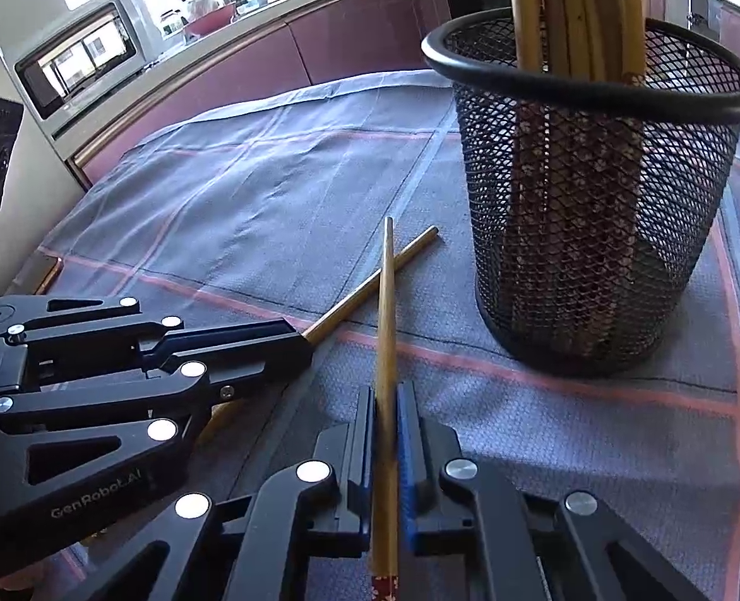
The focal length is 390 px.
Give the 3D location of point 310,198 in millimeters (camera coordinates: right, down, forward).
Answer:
(-35, -59, 219)

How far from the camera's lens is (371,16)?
1.27 meters

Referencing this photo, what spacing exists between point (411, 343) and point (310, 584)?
3.59 inches

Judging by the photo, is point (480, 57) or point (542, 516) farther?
point (480, 57)

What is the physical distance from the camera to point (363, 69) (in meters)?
1.30

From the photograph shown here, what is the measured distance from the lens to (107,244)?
27.4cm

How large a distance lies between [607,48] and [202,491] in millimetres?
202

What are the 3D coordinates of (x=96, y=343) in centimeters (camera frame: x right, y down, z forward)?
(-9.7, 1.5, 11.2)

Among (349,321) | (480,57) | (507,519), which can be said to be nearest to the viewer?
(507,519)

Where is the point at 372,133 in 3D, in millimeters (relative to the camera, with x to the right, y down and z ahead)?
(1, -115, 250)

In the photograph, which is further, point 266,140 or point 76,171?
point 76,171

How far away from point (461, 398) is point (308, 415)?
0.177ft

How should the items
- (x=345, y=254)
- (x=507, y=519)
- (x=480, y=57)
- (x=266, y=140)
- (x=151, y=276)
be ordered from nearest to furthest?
(x=507, y=519), (x=480, y=57), (x=345, y=254), (x=151, y=276), (x=266, y=140)

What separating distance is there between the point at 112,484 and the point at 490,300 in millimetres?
123

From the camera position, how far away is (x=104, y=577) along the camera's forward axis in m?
0.04

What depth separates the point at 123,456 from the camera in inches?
2.72

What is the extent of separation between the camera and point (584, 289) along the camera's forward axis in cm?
8.9

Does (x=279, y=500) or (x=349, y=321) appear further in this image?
(x=349, y=321)

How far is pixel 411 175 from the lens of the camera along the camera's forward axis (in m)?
0.21

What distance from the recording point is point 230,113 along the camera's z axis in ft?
1.21

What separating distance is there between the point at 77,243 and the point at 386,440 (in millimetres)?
369

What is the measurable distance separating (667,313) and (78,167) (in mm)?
768

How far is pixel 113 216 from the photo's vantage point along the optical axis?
0.30 meters
